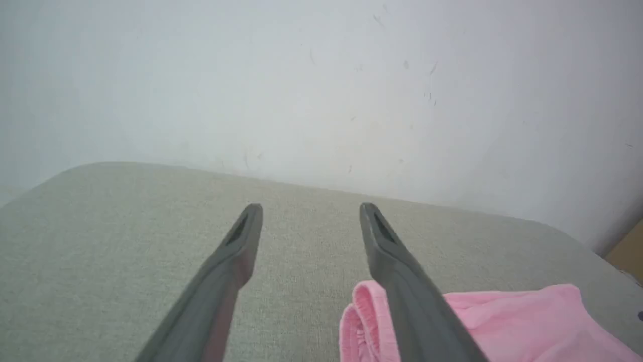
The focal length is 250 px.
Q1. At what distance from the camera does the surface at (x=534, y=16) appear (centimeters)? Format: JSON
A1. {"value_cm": 49.8}

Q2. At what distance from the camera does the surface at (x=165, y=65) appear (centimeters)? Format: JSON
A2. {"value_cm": 50.0}

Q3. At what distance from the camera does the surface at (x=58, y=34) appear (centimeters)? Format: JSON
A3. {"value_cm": 45.6}

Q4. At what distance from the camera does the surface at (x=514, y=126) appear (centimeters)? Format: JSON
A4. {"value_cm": 61.6}

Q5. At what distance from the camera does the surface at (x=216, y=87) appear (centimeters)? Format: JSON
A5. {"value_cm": 52.7}

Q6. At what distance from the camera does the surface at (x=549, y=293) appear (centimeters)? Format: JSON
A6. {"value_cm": 30.9}

